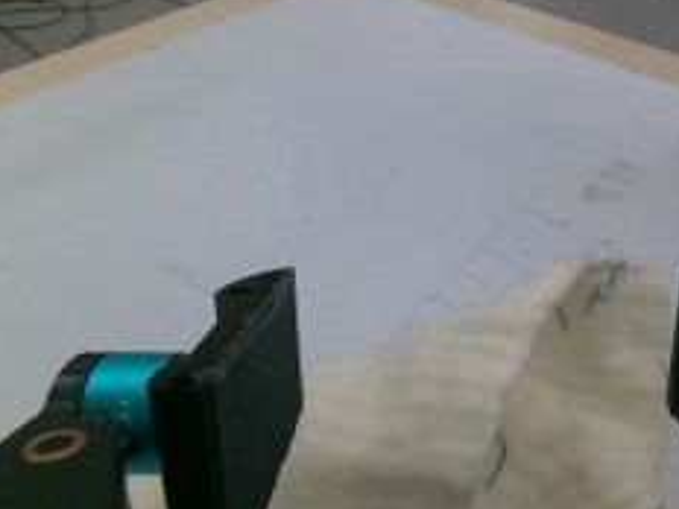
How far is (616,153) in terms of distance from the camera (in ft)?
1.129

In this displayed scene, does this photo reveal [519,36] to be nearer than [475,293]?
No

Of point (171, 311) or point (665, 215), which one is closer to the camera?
point (171, 311)

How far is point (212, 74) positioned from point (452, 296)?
0.740 ft

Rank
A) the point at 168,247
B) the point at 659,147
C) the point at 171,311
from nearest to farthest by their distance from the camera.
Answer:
1. the point at 171,311
2. the point at 168,247
3. the point at 659,147

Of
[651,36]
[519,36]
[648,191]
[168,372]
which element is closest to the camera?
[168,372]

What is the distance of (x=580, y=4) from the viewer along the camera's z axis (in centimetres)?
226.3

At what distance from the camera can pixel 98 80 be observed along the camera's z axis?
39.2 centimetres

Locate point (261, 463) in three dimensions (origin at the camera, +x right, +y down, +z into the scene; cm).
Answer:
(-0.9, 2.6, 8.0)

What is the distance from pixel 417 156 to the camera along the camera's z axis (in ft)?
1.104

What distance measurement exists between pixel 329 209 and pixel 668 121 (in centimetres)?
22.8

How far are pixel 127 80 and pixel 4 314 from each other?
0.187m

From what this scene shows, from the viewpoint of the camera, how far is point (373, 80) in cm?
40.0

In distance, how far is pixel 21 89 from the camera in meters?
0.397

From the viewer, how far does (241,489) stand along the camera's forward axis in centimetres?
7.3

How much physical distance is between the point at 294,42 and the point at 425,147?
0.491ft

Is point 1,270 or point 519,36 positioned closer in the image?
point 1,270

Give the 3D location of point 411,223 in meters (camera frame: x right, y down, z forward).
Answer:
(0.034, -0.014, 0.294)

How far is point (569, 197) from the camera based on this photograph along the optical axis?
311 millimetres

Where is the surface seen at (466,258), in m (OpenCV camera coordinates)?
(0.056, 0.002, 0.275)

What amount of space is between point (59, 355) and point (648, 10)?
2538 millimetres

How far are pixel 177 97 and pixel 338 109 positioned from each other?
9.1cm

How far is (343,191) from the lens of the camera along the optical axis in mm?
313
